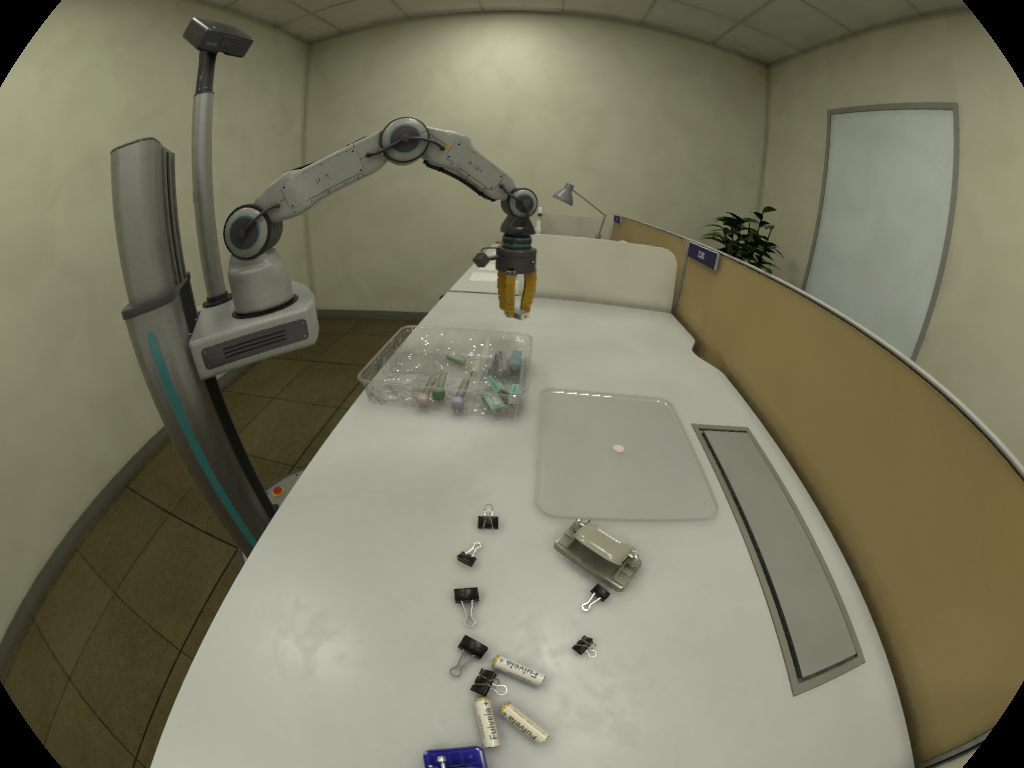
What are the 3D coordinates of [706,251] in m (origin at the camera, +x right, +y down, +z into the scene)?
(0.592, -0.404, 0.924)

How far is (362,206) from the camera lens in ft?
8.31

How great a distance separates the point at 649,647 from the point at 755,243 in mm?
2349

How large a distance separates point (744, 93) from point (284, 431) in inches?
157.71

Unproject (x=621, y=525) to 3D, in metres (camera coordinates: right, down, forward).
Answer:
(0.140, 0.181, 0.418)

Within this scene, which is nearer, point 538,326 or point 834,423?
point 834,423

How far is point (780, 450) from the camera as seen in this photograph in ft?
1.79

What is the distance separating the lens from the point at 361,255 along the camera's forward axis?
275.5 centimetres

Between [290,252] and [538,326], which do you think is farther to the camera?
[290,252]

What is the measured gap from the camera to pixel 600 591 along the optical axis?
33.1cm

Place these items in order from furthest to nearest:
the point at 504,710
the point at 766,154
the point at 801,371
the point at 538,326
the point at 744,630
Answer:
the point at 766,154, the point at 538,326, the point at 801,371, the point at 744,630, the point at 504,710

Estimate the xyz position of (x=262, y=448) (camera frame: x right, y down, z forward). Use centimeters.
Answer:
(-127.2, 32.9, 149.1)

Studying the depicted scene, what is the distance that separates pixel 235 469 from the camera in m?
0.58

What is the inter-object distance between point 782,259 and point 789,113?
119.4 cm

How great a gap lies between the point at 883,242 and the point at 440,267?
307.8 centimetres

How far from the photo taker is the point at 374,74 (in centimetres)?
193.6

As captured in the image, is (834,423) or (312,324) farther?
(312,324)

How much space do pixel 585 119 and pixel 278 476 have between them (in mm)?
2953

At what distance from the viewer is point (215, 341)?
1.583 ft

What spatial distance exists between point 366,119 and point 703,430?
10.168ft

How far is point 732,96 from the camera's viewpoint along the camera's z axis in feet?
5.82

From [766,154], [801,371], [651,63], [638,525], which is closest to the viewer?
[638,525]

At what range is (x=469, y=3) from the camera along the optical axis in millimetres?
1515
